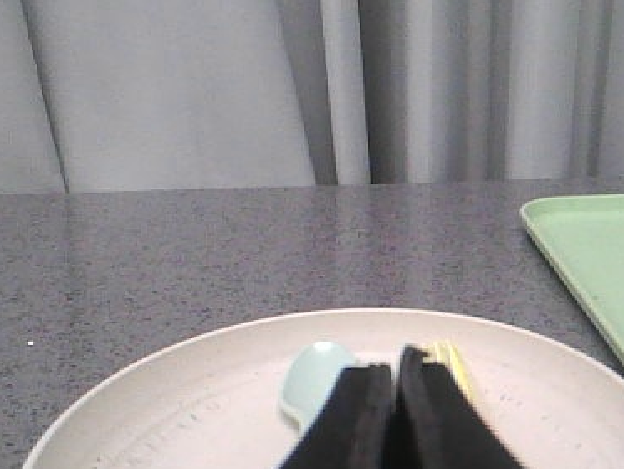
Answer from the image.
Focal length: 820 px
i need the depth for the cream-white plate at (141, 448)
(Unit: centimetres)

Approx. 29.8 centimetres.

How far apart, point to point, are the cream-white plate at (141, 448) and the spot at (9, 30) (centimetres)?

Approx. 41.6 centimetres.

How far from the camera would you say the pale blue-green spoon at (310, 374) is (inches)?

Approx. 12.9 inches.

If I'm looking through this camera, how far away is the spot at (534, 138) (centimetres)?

Approx. 64.2 centimetres.

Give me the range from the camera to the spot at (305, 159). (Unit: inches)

Approx. 25.6 inches.

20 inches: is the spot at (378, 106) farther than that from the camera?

Yes.

